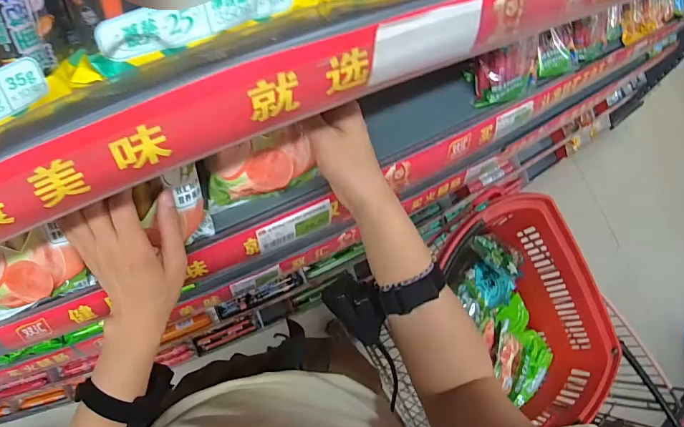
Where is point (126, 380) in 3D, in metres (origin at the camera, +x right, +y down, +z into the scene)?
(-0.172, 0.145, 0.319)

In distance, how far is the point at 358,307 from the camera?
0.397 meters

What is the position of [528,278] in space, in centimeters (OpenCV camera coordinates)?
(39.4, 13.7, 85.8)

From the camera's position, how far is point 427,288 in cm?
37.6

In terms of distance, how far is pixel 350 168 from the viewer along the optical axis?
0.367 meters

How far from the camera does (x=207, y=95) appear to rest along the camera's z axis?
0.581ft

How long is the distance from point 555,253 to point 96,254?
0.755m

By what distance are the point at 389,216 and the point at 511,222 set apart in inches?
21.21

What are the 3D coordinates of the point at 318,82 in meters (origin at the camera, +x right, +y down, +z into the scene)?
(-0.010, -0.063, 0.206)

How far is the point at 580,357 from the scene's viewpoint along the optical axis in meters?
0.807

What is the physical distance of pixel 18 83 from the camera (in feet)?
0.409

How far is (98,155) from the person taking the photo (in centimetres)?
16.6

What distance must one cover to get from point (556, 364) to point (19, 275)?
969mm

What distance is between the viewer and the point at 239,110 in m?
0.193

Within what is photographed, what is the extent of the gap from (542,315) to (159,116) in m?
0.906

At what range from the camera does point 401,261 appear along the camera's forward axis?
38.3cm
